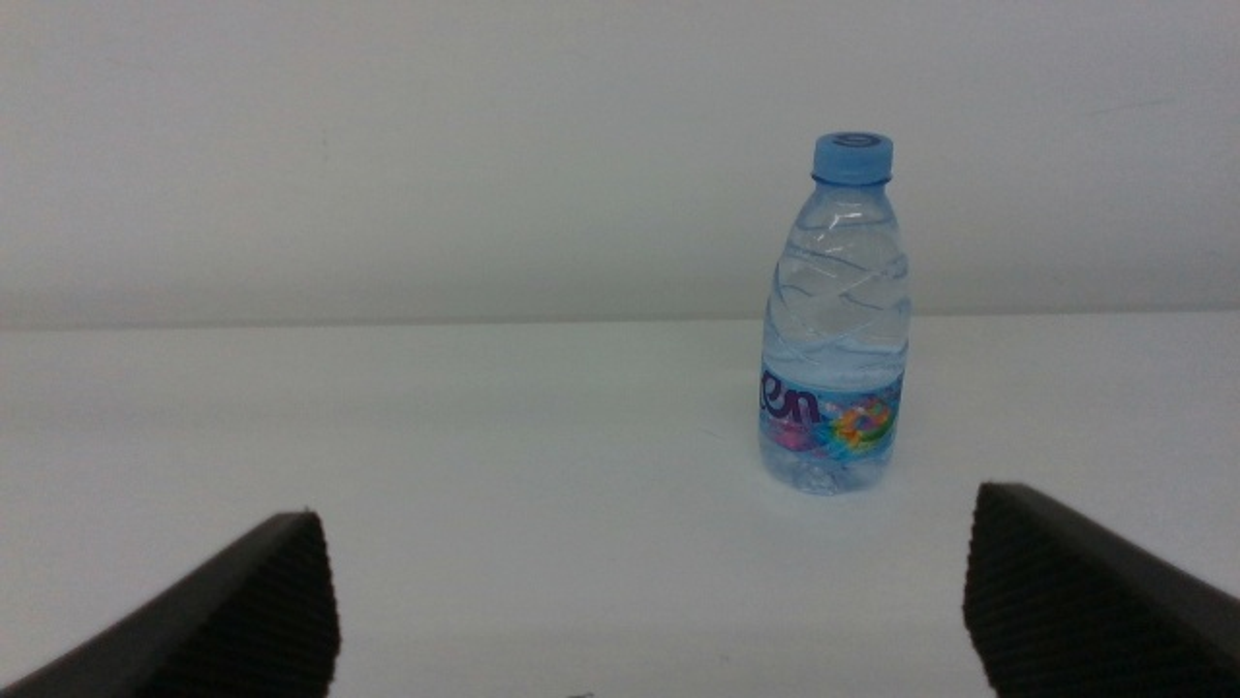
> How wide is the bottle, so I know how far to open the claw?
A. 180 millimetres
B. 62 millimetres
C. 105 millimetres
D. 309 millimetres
B.
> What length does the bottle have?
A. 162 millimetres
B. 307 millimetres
A.
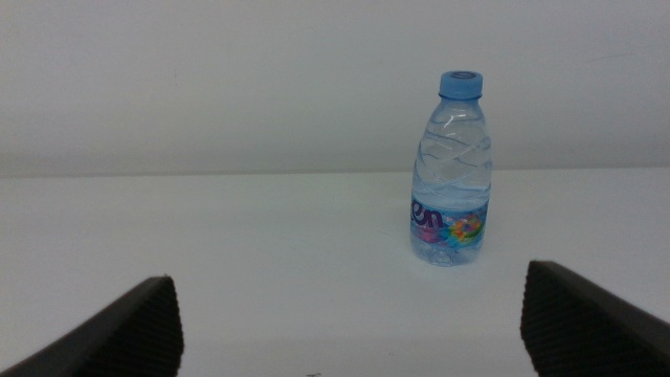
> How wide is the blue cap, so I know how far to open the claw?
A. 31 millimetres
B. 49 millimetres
A.
